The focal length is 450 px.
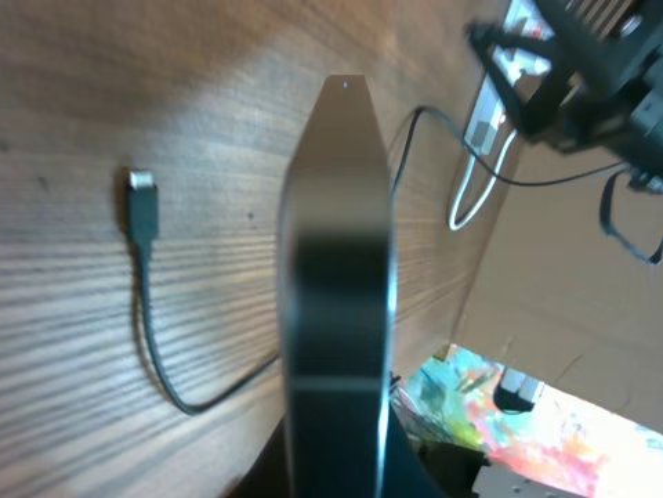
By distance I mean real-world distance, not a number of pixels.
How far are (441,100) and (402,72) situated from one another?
99 millimetres

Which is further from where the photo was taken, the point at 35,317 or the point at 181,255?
the point at 181,255

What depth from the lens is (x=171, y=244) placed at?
20.6 centimetres

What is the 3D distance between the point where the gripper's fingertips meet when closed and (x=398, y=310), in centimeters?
46.1

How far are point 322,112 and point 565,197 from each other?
86.4 cm

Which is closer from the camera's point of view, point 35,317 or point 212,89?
point 35,317

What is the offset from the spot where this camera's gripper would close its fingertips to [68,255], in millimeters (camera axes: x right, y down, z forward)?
(-99, -32, 71)

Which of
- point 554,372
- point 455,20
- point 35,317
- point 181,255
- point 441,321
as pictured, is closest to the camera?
point 35,317

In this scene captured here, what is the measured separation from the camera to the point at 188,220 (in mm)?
209

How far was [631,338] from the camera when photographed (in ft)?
2.559

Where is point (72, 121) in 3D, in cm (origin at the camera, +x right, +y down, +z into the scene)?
(-8.6, -4.2, 15.0)

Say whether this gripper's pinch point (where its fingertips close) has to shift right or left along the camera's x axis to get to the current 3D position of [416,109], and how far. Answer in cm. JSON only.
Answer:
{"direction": "right", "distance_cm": 7.0}

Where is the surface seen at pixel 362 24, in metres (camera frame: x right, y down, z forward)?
(0.019, -0.134, 0.266)

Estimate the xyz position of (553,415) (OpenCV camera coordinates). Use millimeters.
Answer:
(1089, 817, 2152)

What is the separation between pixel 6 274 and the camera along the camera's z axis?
0.151m

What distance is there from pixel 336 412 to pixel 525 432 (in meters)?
2.498

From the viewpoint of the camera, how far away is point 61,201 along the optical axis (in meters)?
0.157

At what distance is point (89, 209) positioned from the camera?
0.167m

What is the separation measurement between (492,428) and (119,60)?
2.452 m

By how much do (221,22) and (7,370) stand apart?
156 mm

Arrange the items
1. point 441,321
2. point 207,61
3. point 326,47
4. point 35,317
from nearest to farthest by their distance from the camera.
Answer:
point 35,317 < point 207,61 < point 326,47 < point 441,321

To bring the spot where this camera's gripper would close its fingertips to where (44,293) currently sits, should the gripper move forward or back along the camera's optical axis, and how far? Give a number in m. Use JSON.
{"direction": "forward", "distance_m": 0.069}

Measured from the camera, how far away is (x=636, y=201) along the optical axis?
2.471 ft

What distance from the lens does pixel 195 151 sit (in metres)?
0.198

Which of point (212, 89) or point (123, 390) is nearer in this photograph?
point (212, 89)

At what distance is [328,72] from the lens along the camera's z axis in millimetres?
256

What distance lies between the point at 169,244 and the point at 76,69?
0.082 meters
